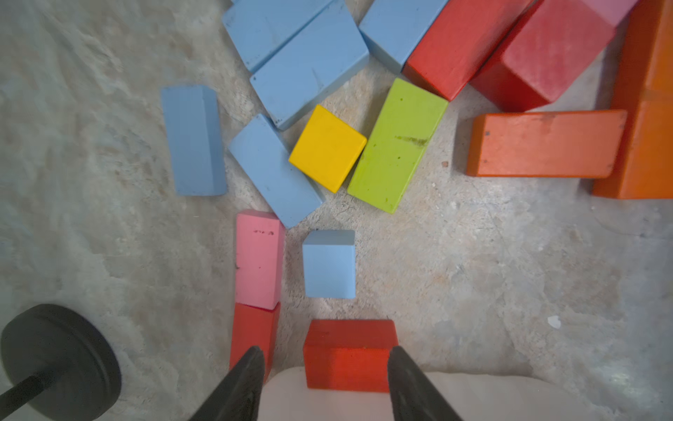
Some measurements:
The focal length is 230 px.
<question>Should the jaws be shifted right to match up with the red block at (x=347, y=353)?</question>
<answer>yes</answer>
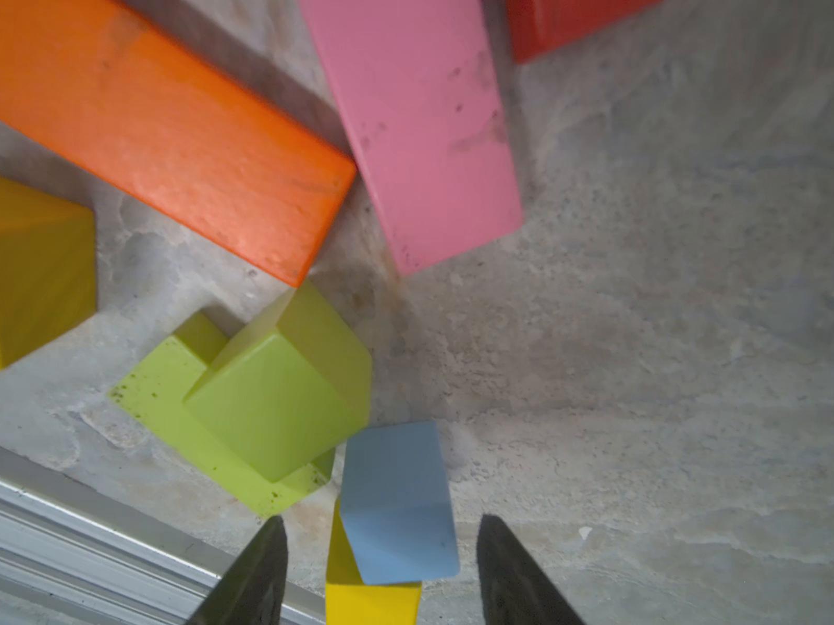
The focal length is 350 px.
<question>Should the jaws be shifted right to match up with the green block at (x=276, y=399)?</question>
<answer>no</answer>
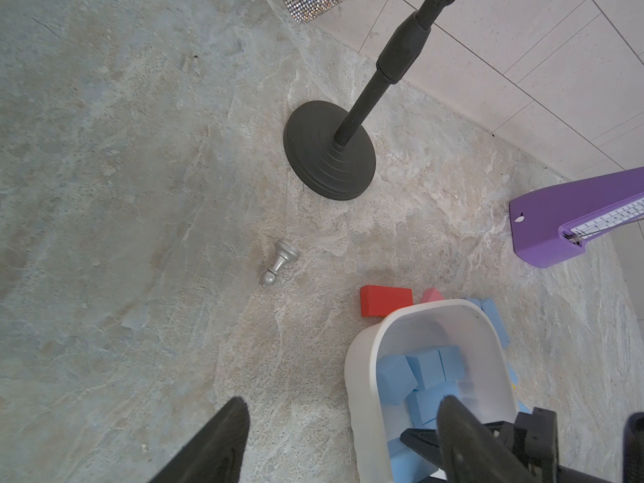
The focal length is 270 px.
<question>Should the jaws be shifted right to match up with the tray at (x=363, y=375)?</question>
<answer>yes</answer>
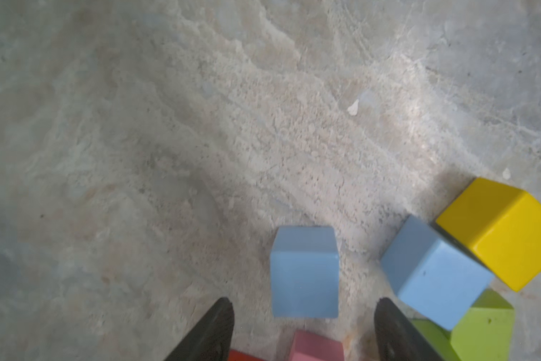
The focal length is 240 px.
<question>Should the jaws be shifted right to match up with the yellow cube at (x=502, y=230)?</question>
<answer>yes</answer>
